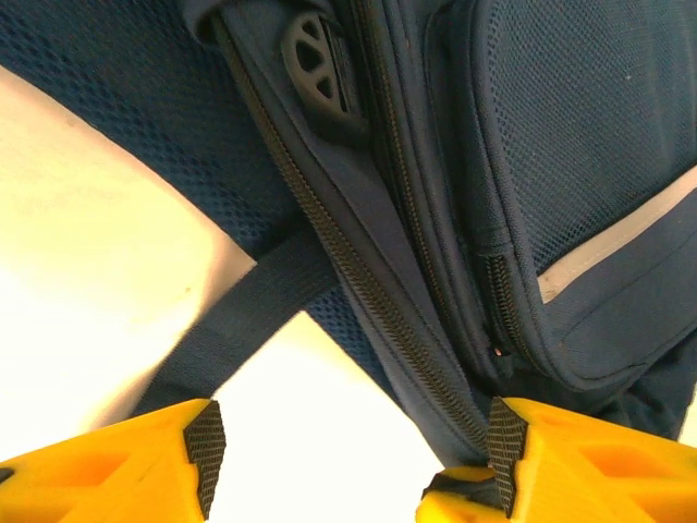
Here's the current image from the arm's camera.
Question: How far laterally do the gripper fingers have to travel to be aligned with the zip at (447, 394)?
Answer: right: 27 millimeters

